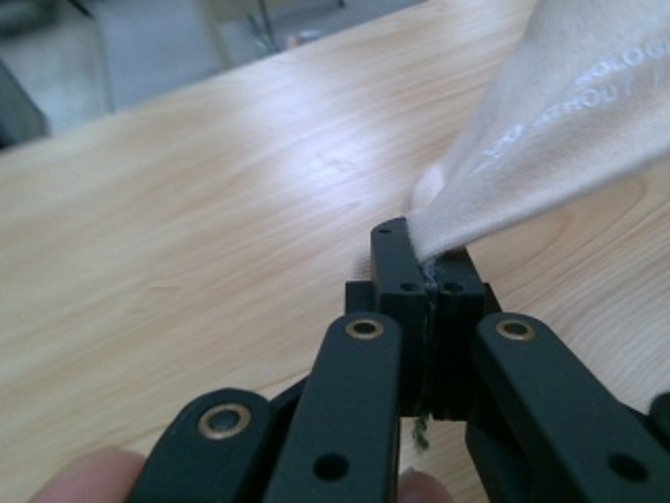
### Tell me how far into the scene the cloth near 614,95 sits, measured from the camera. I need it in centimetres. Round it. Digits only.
9

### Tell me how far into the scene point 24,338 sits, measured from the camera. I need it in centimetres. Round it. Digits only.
21

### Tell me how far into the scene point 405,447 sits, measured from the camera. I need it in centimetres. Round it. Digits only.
14

